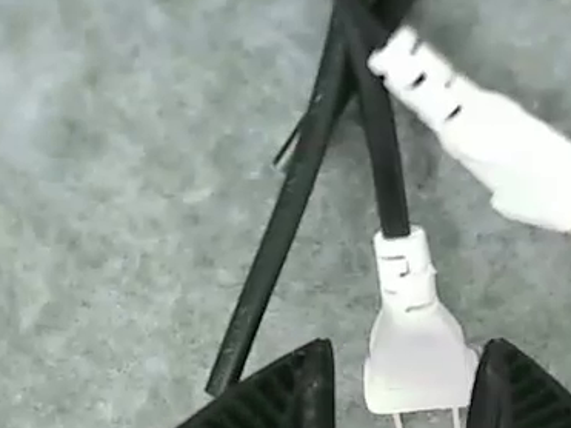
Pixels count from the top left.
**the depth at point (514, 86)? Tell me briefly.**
12.2 cm, roughly.

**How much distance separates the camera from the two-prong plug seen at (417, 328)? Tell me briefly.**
The two-prong plug seen at (417, 328) sits about 13.2 cm away.

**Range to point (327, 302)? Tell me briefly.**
Looks like 14.7 cm.

